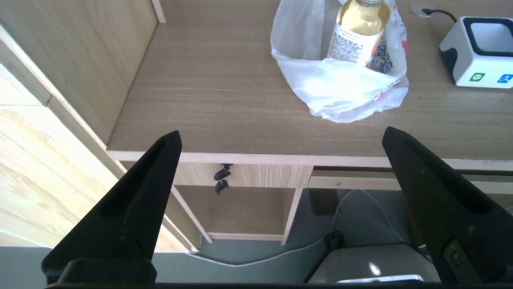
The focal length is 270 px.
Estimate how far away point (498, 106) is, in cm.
45.0
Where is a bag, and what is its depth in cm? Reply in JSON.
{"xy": [345, 91], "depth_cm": 38.9}
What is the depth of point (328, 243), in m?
1.02
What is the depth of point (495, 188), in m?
0.50
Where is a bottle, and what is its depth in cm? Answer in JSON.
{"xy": [362, 19], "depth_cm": 34.2}
